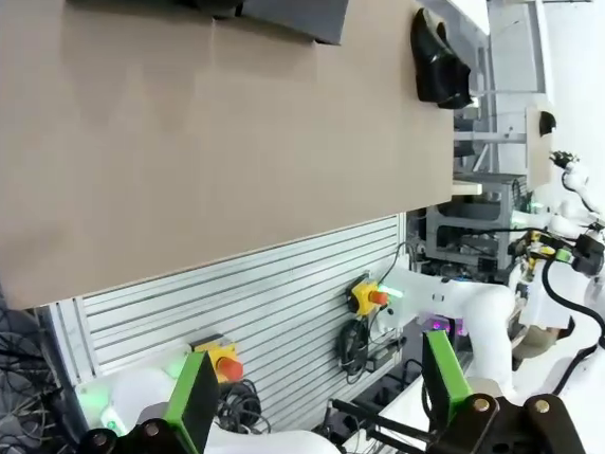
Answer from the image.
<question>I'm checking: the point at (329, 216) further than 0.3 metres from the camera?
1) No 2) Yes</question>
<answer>2)</answer>
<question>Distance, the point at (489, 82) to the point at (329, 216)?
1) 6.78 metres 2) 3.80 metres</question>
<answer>2)</answer>
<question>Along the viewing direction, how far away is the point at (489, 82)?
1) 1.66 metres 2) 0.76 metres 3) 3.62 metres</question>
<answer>3)</answer>
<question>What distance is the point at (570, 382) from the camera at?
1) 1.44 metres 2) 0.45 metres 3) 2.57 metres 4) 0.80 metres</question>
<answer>4)</answer>
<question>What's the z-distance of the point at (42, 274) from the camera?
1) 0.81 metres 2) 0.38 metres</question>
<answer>2)</answer>
